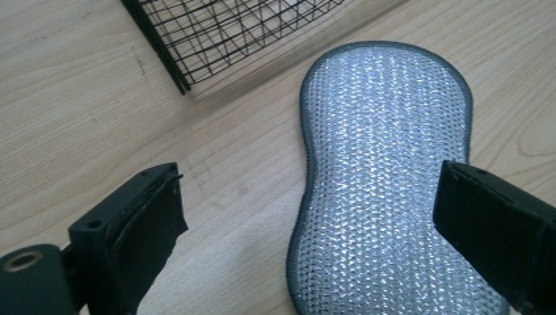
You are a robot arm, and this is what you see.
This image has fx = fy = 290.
Input: Now determine: the spot at pixel (219, 26) or the spot at pixel (113, 285), which is farther from the camera?
Output: spot at pixel (219, 26)
Input: Who's closer to the camera, the spot at pixel (251, 72) or the spot at pixel (345, 163)?
Output: spot at pixel (345, 163)
Input: Compute the depth of the spot at pixel (178, 17) in camera coordinates. (in mm)
Output: 203
Input: Compute the depth of the spot at pixel (480, 235) in camera coordinates. (in mm)
Output: 77
Input: please estimate depth for the spot at pixel (185, 298)
(in mm)
Output: 147
